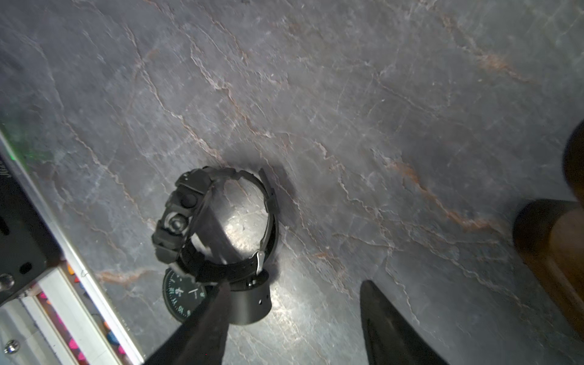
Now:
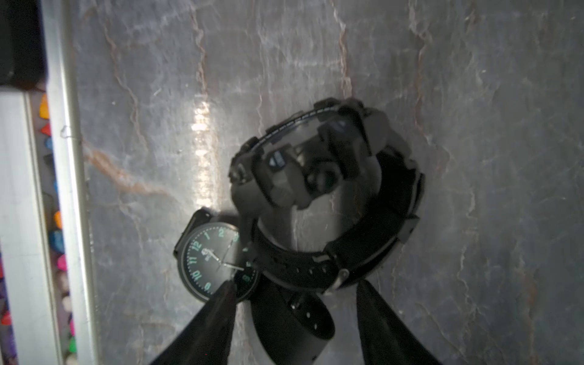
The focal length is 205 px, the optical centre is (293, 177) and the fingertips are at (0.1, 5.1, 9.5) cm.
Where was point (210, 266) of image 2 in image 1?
[183, 298]
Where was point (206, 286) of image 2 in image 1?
[188, 313]
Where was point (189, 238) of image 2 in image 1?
[166, 288]
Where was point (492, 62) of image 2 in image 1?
[274, 66]
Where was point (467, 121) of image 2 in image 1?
[282, 108]
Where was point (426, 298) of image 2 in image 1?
[338, 227]
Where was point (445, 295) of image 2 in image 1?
[350, 216]
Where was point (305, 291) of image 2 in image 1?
[250, 274]
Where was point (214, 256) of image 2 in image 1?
[181, 291]
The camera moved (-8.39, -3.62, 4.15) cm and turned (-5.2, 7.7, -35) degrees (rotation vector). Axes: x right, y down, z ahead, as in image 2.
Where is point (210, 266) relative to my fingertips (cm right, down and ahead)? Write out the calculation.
Match in image 1: (183, 298)
Lens distortion: small
Without the rotation = (183, 298) rotated by (5.2, -7.7, 35) degrees = (101, 189)
Shift in x = 101 - 210 = -109 px
Pixels from centre = 101 - 293 = -192 px
Depth = (focal length * move right - pixels from centre * move ahead) / shift = (205 * (-8.39) - (-192) * 4.15) / (-109) = (-1719.95 - (-796.8)) / (-109) = -923.15 / (-109) = 8.5 cm
Right of the camera ~ -3.4 cm
Down from the camera ~ 3.5 cm
From the fingertips = (right, down, depth) - fingertips = (-3.4, 3.5, 8.5) - (0.1, 5.1, 9.5) = (-3.5, -1.6, -1.0) cm
Between the fingers? no
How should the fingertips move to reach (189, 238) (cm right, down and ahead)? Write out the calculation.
Match in image 1: (166, 288)
Lens distortion: small
Without the rotation = (166, 288) rotated by (5.2, -7.7, 35) degrees = (89, 170)
Shift in x = 89 - 189 = -100 px
Pixels from centre = 89 - 293 = -204 px
Depth = (focal length * move right - pixels from centre * move ahead) / shift = (205 * (-8.39) - (-204) * 4.15) / (-100) = (-1719.95 - (-846.6)) / (-100) = -873.35 / (-100) = 8.7 cm
Right of the camera ~ -4.4 cm
Down from the camera ~ 2.4 cm
From the fingertips = (right, down, depth) - fingertips = (-4.4, 2.4, 8.7) - (0.1, 5.1, 9.5) = (-4.5, -2.7, -0.8) cm
Between the fingers? no
